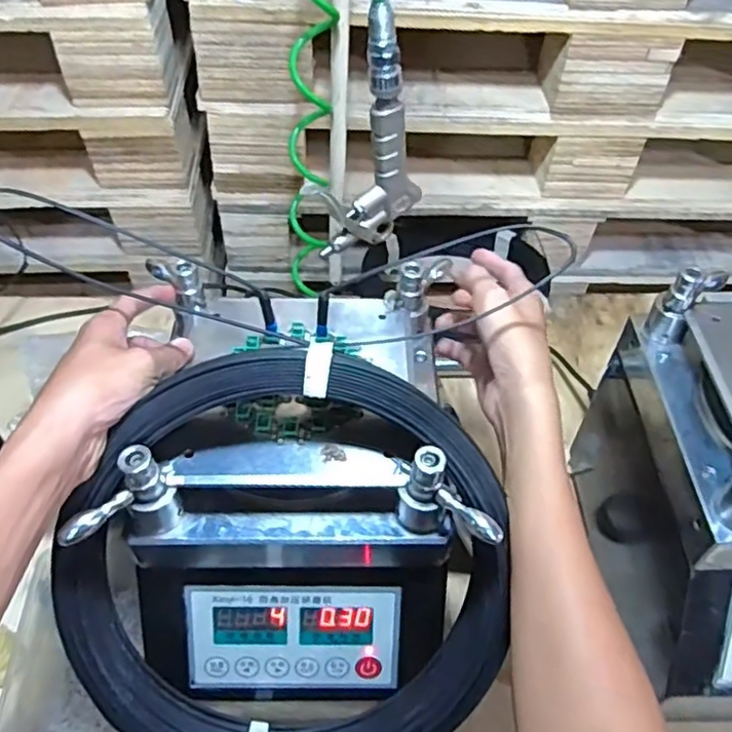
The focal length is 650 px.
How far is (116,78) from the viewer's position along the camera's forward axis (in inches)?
32.24

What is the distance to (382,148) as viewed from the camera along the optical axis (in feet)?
1.642

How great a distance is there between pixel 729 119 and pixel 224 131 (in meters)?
0.670

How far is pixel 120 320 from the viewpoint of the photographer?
1.463ft

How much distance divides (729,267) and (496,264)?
0.715 meters

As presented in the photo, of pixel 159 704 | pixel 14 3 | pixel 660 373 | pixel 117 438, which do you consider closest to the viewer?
pixel 117 438

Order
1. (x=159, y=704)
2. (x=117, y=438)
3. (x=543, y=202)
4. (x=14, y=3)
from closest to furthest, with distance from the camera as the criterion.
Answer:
(x=117, y=438) → (x=159, y=704) → (x=14, y=3) → (x=543, y=202)

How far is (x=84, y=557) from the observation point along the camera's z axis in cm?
42.4

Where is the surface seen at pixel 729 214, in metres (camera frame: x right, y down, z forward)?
(0.531, -0.221, 0.960)

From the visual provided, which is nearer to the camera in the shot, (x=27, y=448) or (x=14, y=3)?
(x=27, y=448)

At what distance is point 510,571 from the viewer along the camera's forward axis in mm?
397

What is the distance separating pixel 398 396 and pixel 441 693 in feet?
0.690

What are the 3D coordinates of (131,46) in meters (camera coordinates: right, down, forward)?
(-0.277, -0.377, 0.791)

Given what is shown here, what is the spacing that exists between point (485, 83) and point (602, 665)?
772 mm

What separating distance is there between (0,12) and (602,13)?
68.6cm

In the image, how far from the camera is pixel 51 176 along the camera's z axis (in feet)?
3.373

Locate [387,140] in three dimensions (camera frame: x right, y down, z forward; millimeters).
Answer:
(16, -169, 497)

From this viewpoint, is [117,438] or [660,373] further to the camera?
[660,373]

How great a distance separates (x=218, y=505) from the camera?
0.435 meters

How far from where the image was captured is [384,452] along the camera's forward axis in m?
0.426

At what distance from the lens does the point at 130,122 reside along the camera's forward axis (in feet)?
2.844

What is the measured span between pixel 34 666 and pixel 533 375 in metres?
0.512
